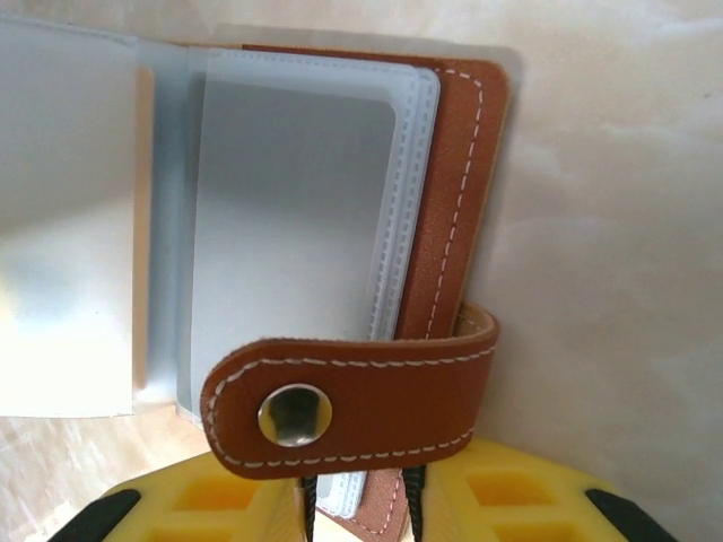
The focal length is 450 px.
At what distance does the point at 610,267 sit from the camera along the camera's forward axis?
0.227 feet

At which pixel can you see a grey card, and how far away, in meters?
(288, 248), 0.091 meters

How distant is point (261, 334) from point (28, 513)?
240mm

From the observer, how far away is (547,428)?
7.8cm

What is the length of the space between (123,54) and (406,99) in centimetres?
5.8

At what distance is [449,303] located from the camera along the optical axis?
0.078 meters

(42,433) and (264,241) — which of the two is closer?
(264,241)

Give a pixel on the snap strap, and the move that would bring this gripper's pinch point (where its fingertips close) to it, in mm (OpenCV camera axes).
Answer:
(350, 407), offset (-2, -17, -33)

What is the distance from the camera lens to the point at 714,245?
2.43 inches

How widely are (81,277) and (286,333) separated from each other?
0.172 ft

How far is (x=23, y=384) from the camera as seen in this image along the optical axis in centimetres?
10.8

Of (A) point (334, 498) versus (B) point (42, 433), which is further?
(B) point (42, 433)

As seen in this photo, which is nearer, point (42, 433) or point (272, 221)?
point (272, 221)

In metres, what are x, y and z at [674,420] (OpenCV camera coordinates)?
(0.048, 0.022, 0.068)

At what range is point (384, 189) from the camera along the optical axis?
0.078 metres

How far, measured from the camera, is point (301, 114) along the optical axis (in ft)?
0.276

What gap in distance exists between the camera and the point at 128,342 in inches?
4.45

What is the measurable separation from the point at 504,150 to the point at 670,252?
3.0 centimetres

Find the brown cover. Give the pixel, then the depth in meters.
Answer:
(452, 203), 0.075 meters

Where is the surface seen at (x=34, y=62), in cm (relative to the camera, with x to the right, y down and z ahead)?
(-5.9, -3.8, 7.9)
